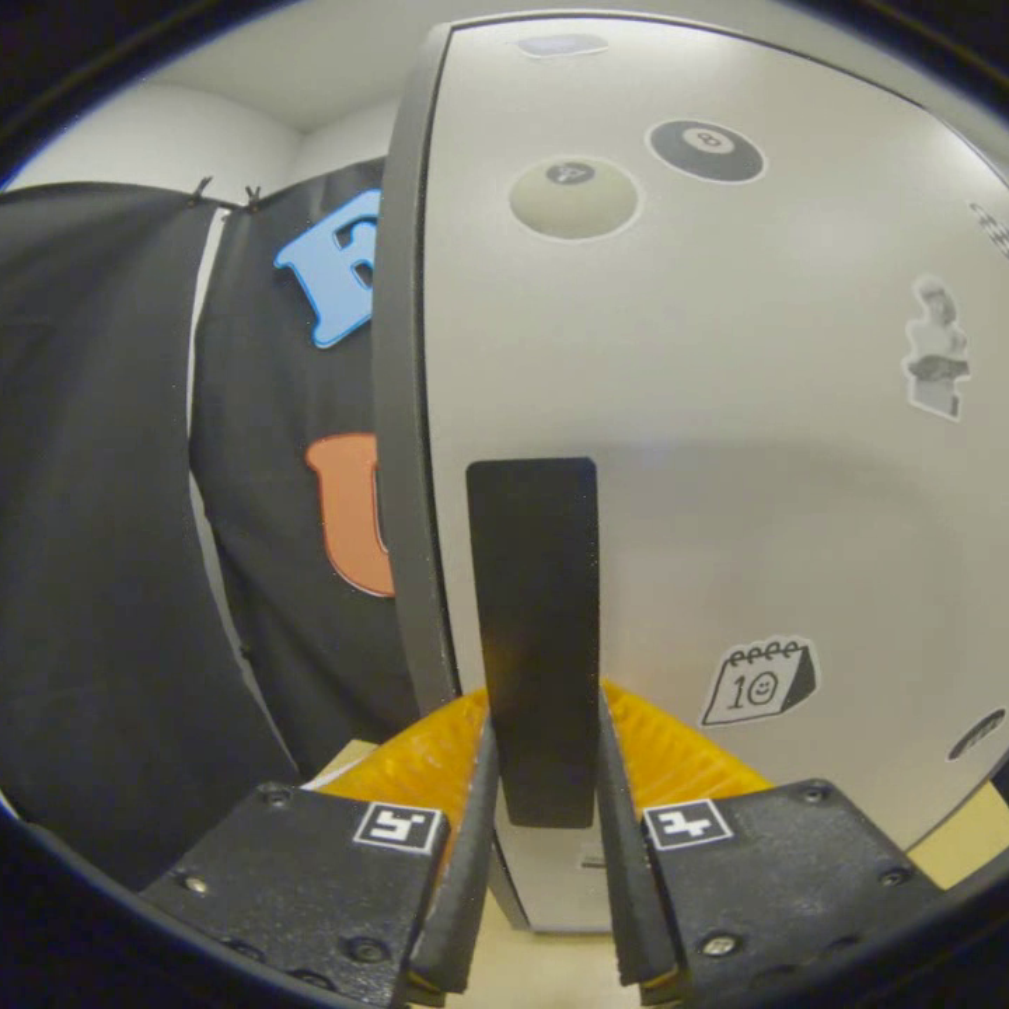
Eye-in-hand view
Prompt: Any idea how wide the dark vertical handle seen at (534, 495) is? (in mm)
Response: 30

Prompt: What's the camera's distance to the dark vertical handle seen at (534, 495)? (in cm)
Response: 11

